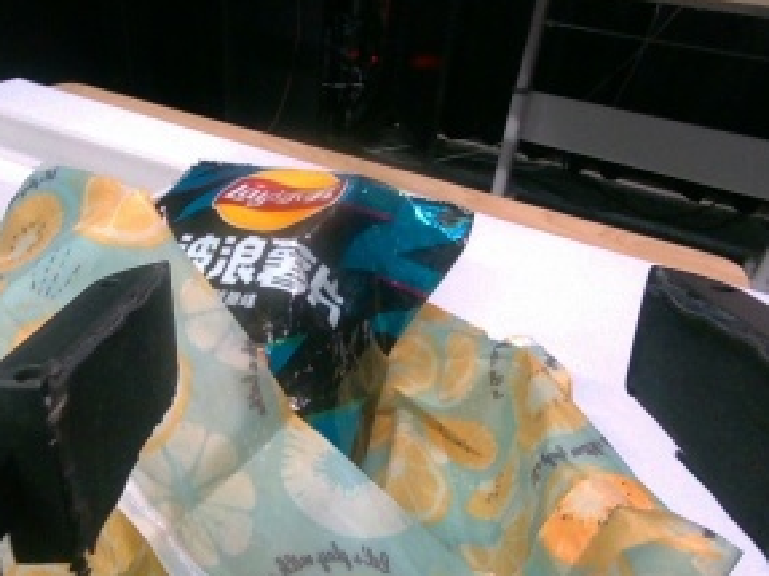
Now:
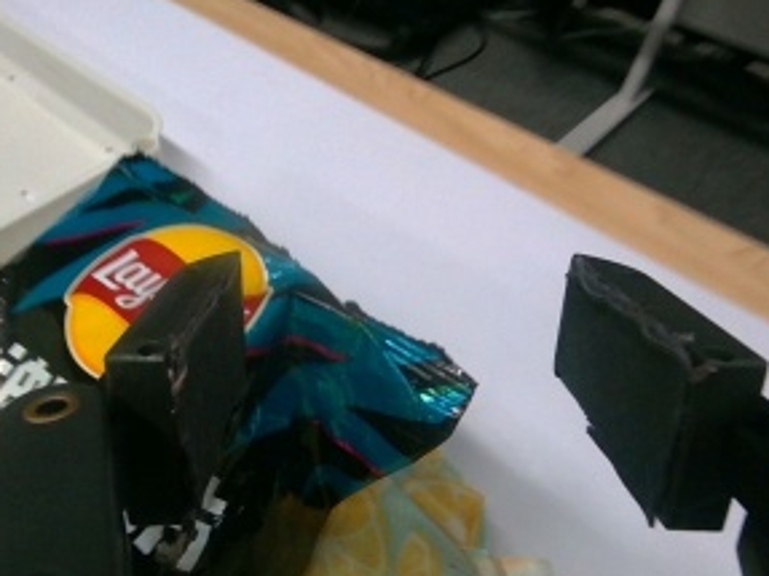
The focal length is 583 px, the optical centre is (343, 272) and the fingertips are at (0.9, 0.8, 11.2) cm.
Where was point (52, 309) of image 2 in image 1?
[203, 213]
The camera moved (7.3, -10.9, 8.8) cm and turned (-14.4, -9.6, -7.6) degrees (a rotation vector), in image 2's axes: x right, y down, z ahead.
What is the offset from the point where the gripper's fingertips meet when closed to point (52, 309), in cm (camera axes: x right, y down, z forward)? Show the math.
In image 1: (203, 213)
Lens distortion: small
Without the rotation = (203, 213) rotated by (14.4, 9.6, 7.6) degrees = (317, 49)
Disparity in x = 317 - 52 = 265 px
Pixels from centre = 317 - 343 = -26 px
Depth = (focal length * move right - pixels from centre * move ahead) / disparity = (583 * 7.3 - (-26) * 8.8) / 265 = (4255.9 - (-228.8)) / 265 = 4484.7 / 265 = 16.9 cm
Right of the camera = (x - centre x) * depth / focal length = (52 - 343) * 16.9 / 583 = -8.4 cm
Down from the camera = (y - centre y) * depth / focal length = (309 - 272) * 16.9 / 583 = 1.1 cm
From the fingertips = (right, down, depth) - fingertips = (-8.4, 1.1, 16.9) - (0.9, 0.8, 11.2) = (-9.3, 0.3, 5.7) cm
Between the fingers? no
